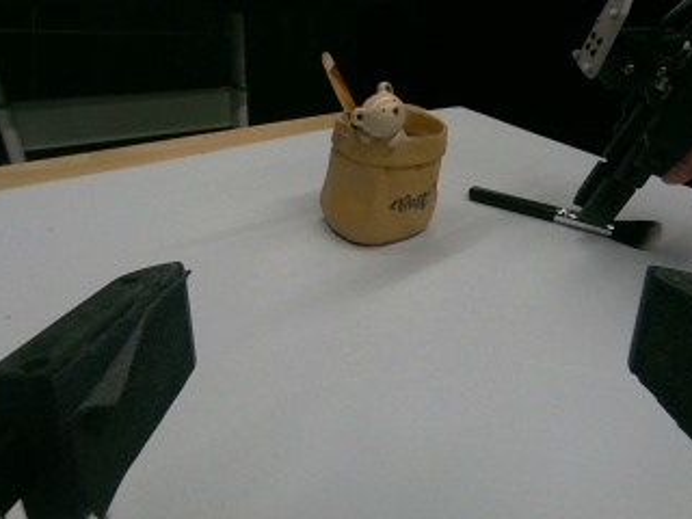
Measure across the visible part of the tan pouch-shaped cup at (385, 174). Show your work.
Actual span ≈ 7.5 cm
Endpoints: (330, 165), (436, 183)
Span in the image = √((436 - 330)² + (183 - 165)²) = 108 px
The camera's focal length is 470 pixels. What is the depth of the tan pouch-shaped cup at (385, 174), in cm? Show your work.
Distance from the camera = focal length × actual span / span in the image = 470 × 7.5 / 108 = 32.6 cm
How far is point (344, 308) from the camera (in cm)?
27.2
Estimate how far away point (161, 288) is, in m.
0.080
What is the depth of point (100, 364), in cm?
6.5
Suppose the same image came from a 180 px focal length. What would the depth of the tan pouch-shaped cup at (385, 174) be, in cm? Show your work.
Distance from the camera = focal length × actual span / span in the image = 180 × 7.5 / 108 = 12.5 cm
